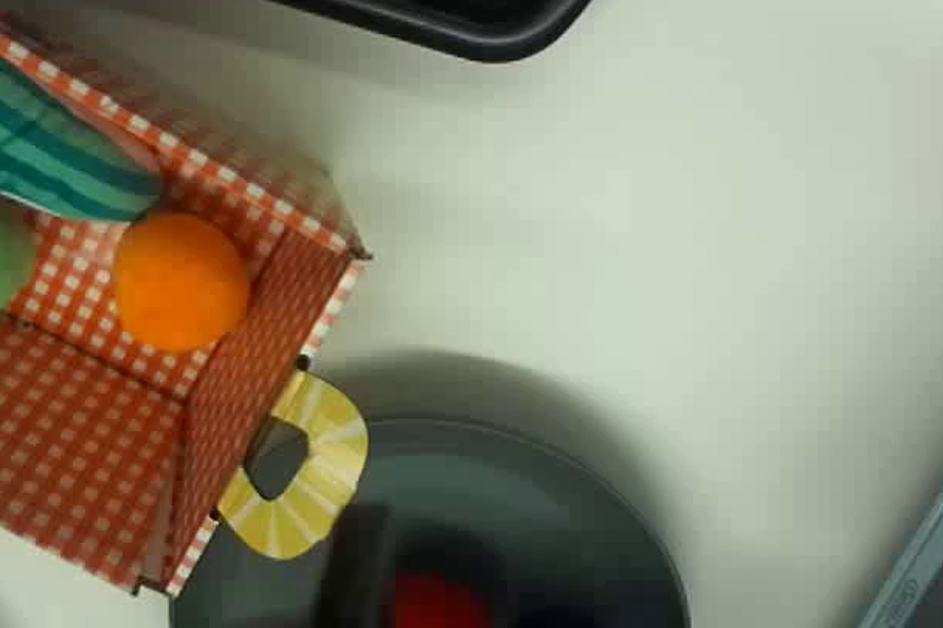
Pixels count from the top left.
Say the depth of the red-checked basket near column 73, row 430. Answer in cm.
I'd say 48 cm.
Give me the width of the orange toy near column 177, row 272, please. Answer in cm.
Looks like 5 cm.
What is the depth value of the black tray near column 487, row 8? Answer in cm.
The depth is 43 cm.
